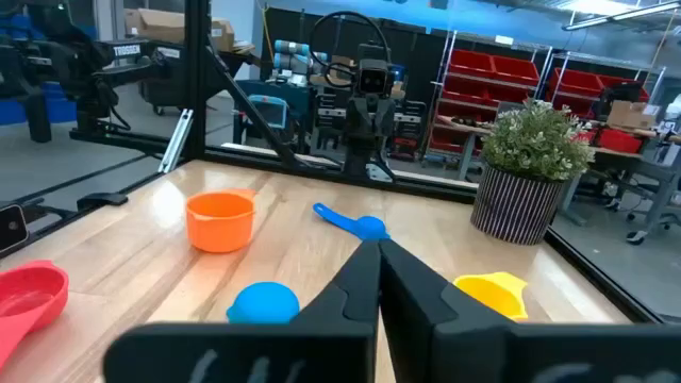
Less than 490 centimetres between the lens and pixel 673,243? Yes
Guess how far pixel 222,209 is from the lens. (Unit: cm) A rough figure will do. 46 centimetres
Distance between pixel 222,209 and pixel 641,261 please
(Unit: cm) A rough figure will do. 339 centimetres
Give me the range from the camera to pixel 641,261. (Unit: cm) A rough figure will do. 267 centimetres
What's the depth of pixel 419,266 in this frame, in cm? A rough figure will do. 8 centimetres
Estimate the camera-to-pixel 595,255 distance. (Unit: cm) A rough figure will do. 265 centimetres
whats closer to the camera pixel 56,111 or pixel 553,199 Pixel 553,199
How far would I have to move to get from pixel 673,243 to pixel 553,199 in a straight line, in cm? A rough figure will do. 379 centimetres
